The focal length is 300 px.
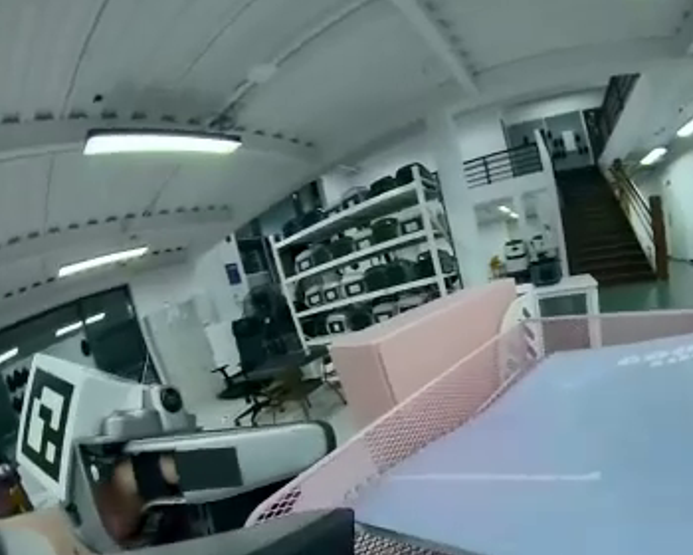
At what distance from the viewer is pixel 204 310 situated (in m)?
6.233

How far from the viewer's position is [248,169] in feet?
13.038

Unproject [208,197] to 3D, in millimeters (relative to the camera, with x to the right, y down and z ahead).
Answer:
(-1922, -1144, 4410)

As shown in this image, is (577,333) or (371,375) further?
(577,333)

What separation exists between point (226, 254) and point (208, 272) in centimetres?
64.8

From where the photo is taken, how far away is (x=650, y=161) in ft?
12.012

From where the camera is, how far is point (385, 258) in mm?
3640

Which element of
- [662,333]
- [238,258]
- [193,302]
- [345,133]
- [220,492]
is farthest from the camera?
[238,258]

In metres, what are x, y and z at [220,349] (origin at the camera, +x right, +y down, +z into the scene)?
(-2.524, 1.302, 6.007)

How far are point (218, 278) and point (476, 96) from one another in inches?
234.15

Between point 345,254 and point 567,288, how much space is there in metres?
2.313

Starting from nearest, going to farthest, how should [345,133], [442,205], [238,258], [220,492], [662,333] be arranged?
[220,492], [662,333], [442,205], [345,133], [238,258]

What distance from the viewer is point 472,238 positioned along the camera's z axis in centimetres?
281.3

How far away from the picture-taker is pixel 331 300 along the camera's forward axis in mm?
3693

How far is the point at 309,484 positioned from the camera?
0.419ft

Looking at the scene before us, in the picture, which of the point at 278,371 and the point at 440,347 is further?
the point at 278,371

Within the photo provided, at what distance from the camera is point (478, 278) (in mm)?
2790

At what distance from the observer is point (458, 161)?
2.842 metres

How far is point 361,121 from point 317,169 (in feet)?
2.598

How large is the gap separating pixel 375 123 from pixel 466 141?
5.442 meters

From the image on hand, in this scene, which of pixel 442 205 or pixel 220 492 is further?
pixel 442 205

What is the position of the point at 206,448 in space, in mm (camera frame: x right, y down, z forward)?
(-73, 76, 133)

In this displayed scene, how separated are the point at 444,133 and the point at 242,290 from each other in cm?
567.9
